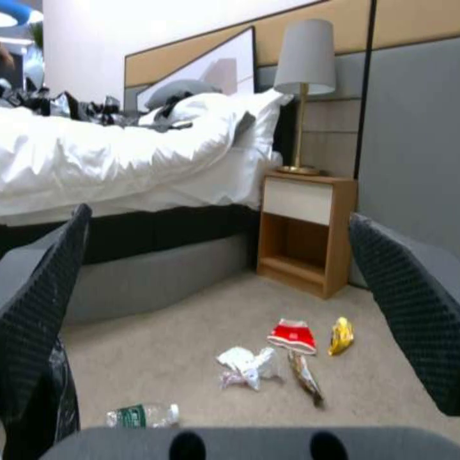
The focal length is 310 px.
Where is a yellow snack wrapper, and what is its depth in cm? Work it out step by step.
Position in the image: (342, 336)
Opposite edges: (339, 353), (345, 318)
Span in pixels = sqrt((345 - 339)^2 + (353 - 318)^2) = 36 px
Physical span ≈ 13.2 cm
Depth = focal length * physical span / span in pixels = 310 * 13.2 / 36 = 113.7 cm
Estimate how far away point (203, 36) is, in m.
2.151
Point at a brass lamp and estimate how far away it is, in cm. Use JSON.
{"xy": [306, 64], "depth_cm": 147.2}
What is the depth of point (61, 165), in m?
0.892
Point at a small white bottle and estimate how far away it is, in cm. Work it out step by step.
Position in the image: (142, 416)
Opposite edges: (107, 415), (178, 415)
Span in pixels = 178 - 107 = 71 px
Physical span ≈ 16.2 cm
Depth = focal length * physical span / span in pixels = 310 * 16.2 / 71 = 70.7 cm
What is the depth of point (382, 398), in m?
0.853
